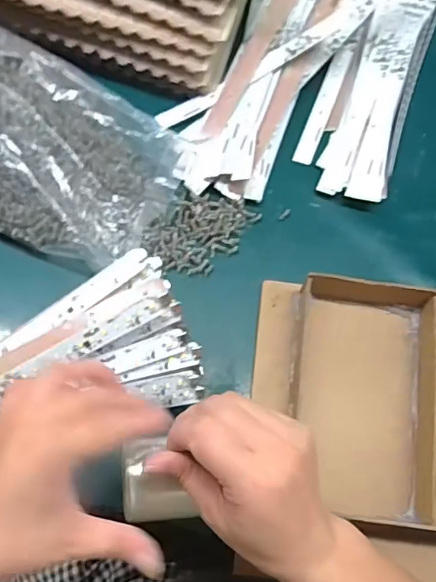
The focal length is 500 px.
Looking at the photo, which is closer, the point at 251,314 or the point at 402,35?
the point at 251,314

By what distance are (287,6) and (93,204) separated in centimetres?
27.1

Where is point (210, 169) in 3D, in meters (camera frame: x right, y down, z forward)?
(-0.008, -0.101, 0.505)

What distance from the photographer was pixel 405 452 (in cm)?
41.0

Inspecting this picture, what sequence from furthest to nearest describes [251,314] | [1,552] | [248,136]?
[248,136], [251,314], [1,552]

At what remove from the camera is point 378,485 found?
0.400 m

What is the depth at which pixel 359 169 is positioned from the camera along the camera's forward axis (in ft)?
1.694

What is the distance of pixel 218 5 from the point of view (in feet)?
1.667

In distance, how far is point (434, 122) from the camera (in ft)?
1.847

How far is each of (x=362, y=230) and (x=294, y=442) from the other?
0.936ft

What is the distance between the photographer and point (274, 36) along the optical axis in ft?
1.801

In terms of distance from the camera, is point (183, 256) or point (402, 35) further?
point (402, 35)

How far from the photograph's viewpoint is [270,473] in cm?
24.8

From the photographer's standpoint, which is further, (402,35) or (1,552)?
(402,35)

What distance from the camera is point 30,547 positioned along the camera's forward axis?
9.01 inches

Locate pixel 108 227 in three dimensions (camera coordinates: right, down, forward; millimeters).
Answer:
(-98, -47, 469)

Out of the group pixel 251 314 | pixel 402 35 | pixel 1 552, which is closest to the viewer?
pixel 1 552

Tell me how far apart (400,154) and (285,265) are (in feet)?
0.535

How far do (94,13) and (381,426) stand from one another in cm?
44.5

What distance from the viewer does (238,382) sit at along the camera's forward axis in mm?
431

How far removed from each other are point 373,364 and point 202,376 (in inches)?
5.92

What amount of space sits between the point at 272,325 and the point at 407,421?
0.473 ft

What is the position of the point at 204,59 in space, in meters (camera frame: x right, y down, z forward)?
(-0.014, -0.198, 0.523)
